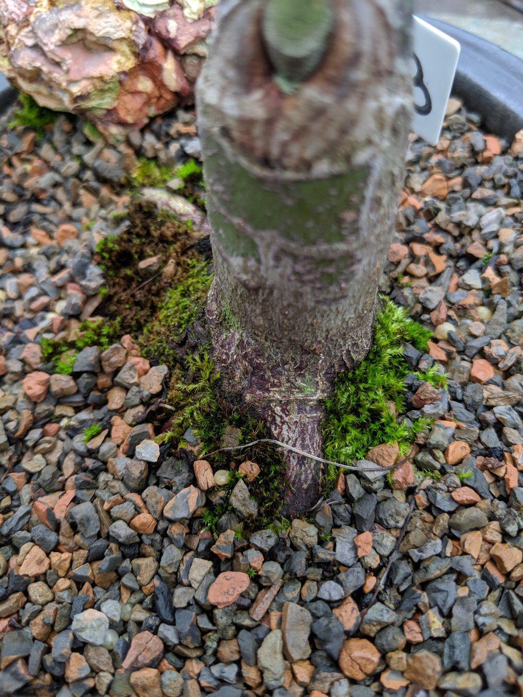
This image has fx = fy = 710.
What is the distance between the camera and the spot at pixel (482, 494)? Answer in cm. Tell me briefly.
Somewhere near 27.1 centimeters.
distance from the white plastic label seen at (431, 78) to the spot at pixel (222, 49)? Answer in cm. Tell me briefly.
The distance is about 11.1 centimeters.
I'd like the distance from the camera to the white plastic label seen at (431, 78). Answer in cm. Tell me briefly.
I'd estimate 27.5 centimeters.
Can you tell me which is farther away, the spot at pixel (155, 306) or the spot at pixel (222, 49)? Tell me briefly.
I'd go with the spot at pixel (155, 306).
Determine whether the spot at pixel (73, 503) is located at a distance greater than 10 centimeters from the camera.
Yes
